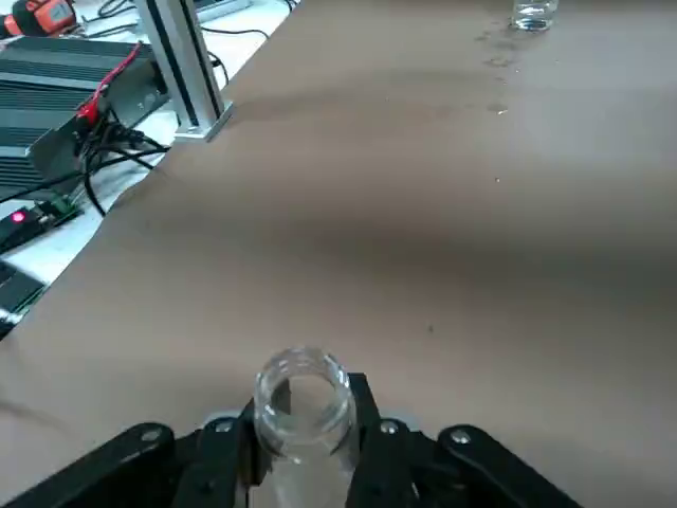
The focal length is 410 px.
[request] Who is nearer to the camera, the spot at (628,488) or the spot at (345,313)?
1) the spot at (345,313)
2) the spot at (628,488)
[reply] 2)
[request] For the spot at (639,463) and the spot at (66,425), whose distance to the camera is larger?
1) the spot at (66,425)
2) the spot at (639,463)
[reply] 1)
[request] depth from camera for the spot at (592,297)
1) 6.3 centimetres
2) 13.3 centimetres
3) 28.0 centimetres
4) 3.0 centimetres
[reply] 3)
